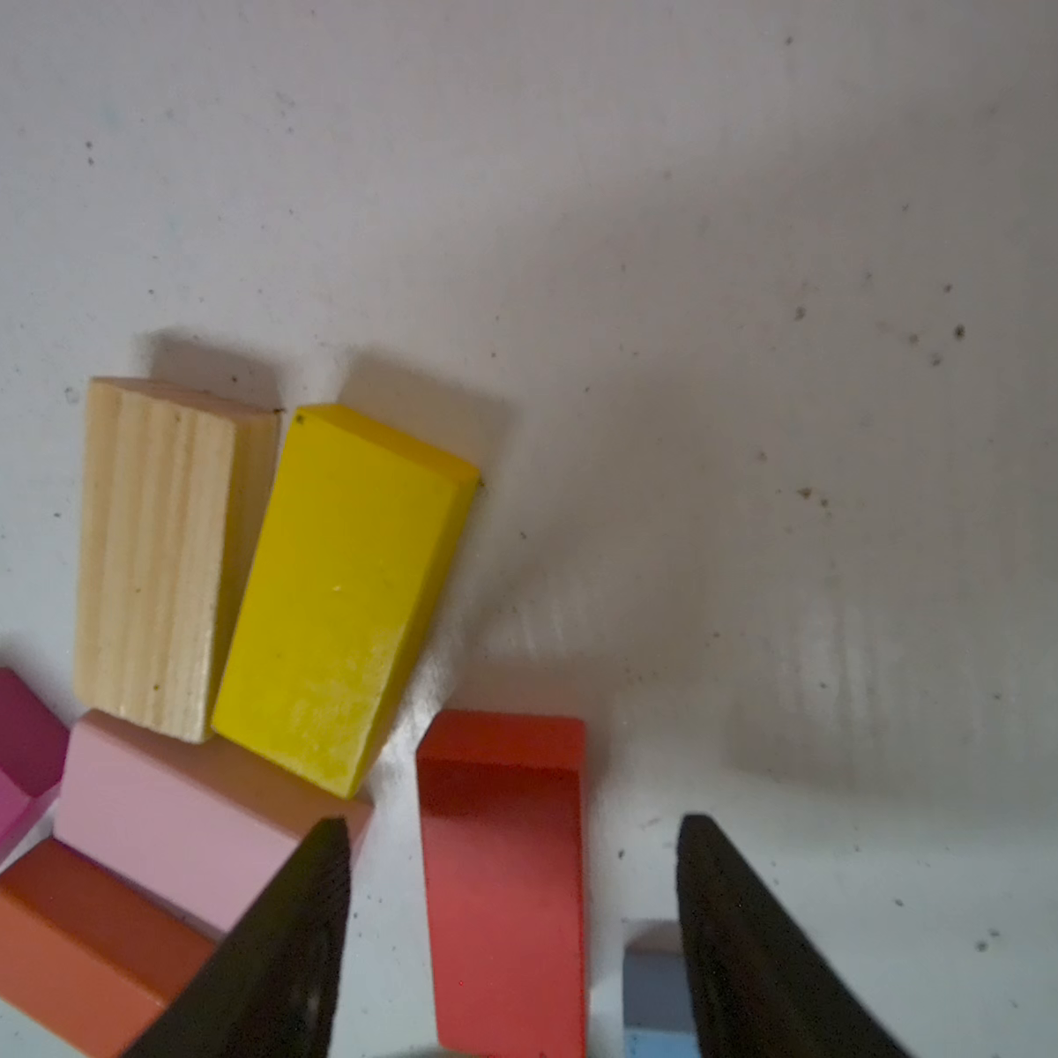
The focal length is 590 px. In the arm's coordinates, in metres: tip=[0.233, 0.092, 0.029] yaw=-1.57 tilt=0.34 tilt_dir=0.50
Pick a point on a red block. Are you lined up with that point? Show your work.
Red block: pixel (502, 878)
Where the gripper would land: (517, 810)
Error right in the image ≈ -0.003 m
Error up in the image ≈ -0.015 m
Image right, in the arm's axes = (cos(yaw), sin(yaw)) = (cos(-1.57), sin(-1.57)) = (0.001, -1.000)
Image up, in the arm's axes = (-sin(yaw), cos(yaw)) = (1.000, 0.001)
Move = error right × image right + error up × image up = -0.003 × (0.001, -1.000) + (-0.015) × (1.000, 0.001) = (-0.015, 0.003) m
Target = tip + move = (0.233, 0.092) + (-0.015, 0.003) = (0.218, 0.095) m
Distance to move = √((-0.015)² + 0.003²) = 0.015 m
Lined up (within 0.02 m)? 0.015 < 0.02, so yes
